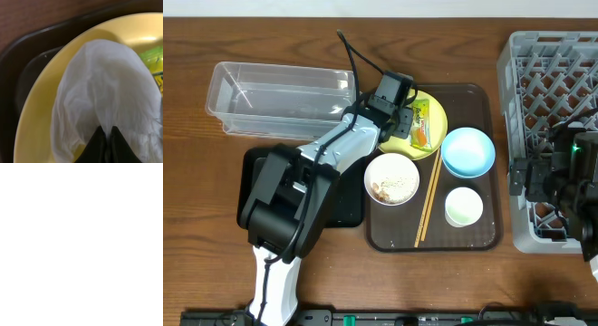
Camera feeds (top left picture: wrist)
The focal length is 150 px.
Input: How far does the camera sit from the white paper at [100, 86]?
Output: 9.5 cm
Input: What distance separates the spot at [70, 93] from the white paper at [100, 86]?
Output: 2.1 cm
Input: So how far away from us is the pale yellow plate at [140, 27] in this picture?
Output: 10.2 cm
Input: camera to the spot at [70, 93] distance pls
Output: 9.9 cm
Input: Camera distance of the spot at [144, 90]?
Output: 9.2 cm
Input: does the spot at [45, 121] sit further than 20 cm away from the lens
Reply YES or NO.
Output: NO
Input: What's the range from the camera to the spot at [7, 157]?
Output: 11.5 cm
